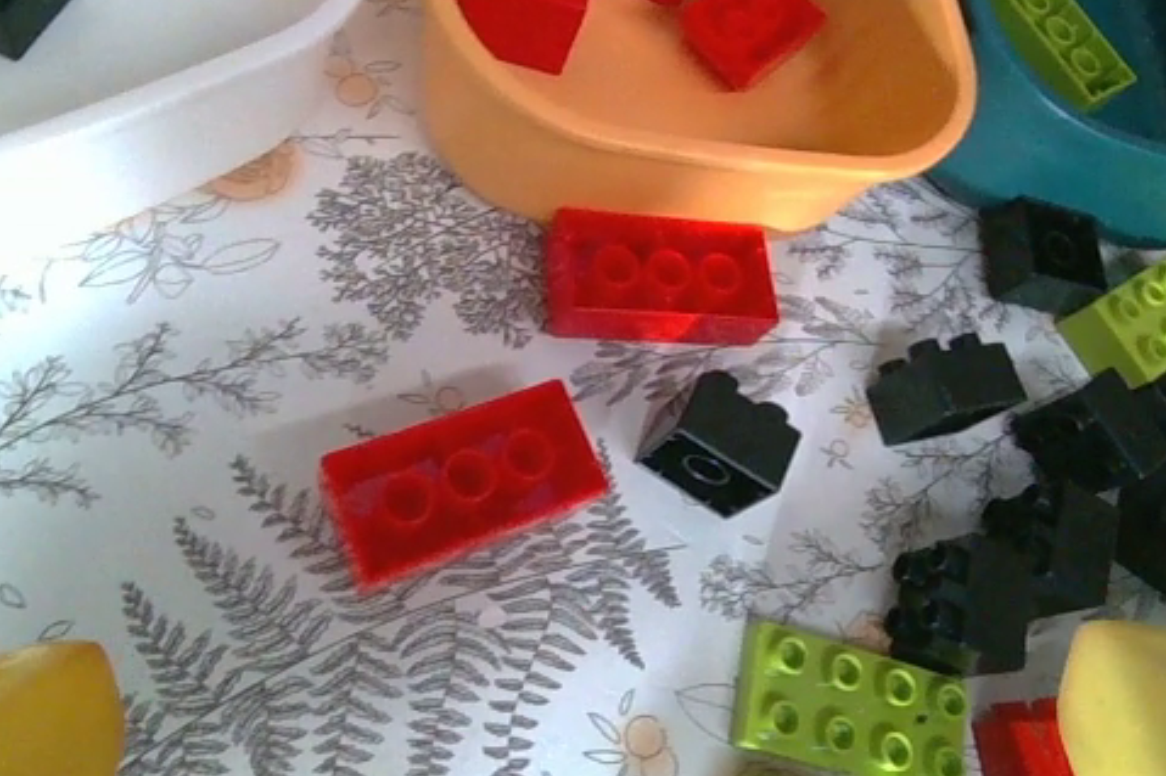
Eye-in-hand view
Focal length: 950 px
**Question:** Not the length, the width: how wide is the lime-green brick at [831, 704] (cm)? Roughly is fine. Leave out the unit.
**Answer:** 3

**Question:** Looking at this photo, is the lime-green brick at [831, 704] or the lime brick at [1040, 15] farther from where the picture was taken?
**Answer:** lime brick

